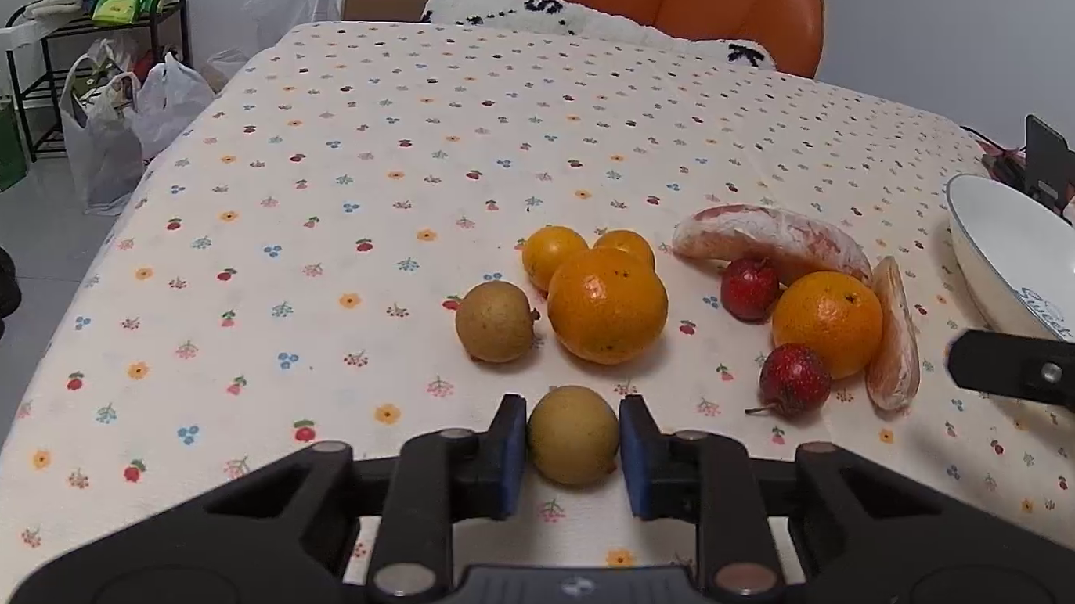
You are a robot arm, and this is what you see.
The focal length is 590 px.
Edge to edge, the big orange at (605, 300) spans 39 mm.
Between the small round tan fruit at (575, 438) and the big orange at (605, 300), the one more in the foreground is the small round tan fruit.
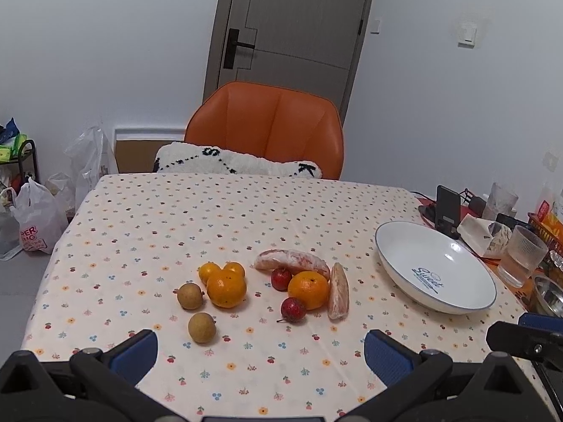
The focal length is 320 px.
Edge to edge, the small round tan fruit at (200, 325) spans 25 mm.
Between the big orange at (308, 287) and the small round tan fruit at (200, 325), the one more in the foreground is the small round tan fruit.
